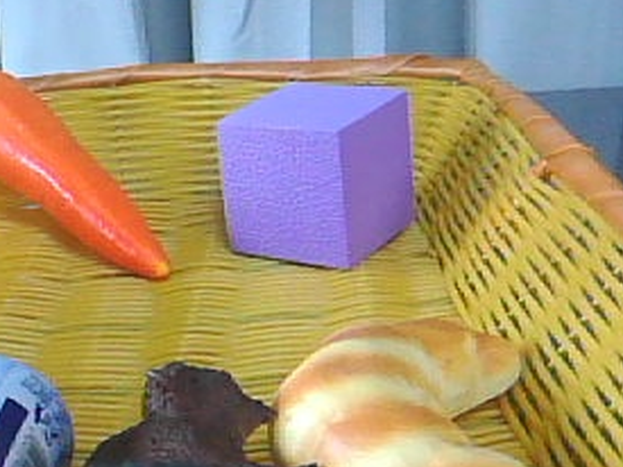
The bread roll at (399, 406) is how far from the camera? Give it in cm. Estimated at 27.5 cm.
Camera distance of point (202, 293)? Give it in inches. I'd estimate 17.6 in.
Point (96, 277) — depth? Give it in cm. Depth: 46.7 cm.
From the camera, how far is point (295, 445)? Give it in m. Estimated at 0.287 m.
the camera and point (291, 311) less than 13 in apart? nope
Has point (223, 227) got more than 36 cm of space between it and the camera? yep
